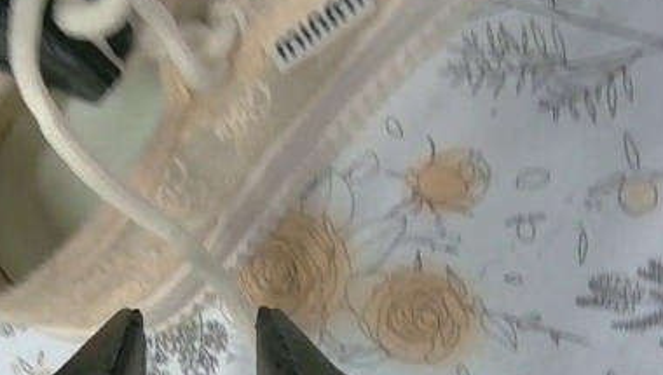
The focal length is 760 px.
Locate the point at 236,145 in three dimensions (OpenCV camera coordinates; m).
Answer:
(-0.022, -0.009, 0.170)

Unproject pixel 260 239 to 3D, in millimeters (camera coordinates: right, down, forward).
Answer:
(-22, 16, 228)

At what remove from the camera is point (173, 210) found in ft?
0.56

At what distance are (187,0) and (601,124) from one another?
11.5 cm

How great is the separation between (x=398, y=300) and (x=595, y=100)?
7.5 centimetres

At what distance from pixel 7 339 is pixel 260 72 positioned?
145 millimetres

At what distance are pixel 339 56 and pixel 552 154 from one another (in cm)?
7.4

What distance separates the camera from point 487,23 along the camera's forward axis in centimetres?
21.9

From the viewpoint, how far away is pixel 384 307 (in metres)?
0.22

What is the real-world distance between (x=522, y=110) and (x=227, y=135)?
89 mm

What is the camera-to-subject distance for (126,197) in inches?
5.94

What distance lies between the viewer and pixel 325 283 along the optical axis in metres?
0.23

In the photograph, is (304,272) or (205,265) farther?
(304,272)

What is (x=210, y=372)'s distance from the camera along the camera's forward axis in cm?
23.2

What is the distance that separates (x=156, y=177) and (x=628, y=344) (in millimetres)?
132

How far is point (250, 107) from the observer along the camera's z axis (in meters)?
0.17

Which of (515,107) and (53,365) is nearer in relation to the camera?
(515,107)

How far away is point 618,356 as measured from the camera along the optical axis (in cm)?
21.1

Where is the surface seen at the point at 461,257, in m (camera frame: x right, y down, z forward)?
(0.035, 0.020, 0.219)

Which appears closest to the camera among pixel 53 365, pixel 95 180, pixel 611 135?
pixel 95 180

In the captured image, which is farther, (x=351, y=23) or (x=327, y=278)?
(x=327, y=278)

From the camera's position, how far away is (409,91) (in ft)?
0.73

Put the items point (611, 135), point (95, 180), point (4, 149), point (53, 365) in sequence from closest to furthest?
point (95, 180)
point (4, 149)
point (611, 135)
point (53, 365)
